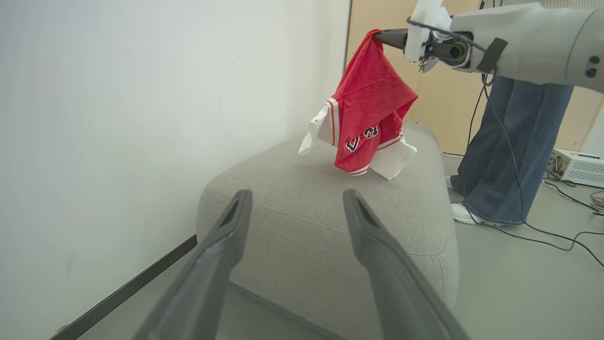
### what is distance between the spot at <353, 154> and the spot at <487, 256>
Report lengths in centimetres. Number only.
63.7

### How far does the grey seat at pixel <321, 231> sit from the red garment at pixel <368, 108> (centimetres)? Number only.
23.3

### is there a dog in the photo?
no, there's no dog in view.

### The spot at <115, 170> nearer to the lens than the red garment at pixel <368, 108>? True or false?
false

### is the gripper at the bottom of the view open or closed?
it's open, with a gap between its two fingers.

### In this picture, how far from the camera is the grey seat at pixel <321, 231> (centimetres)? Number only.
40.1

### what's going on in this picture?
a white robot arm is holding up a red and white garment over a grey padded seat, with someone in jeans standing behind it.

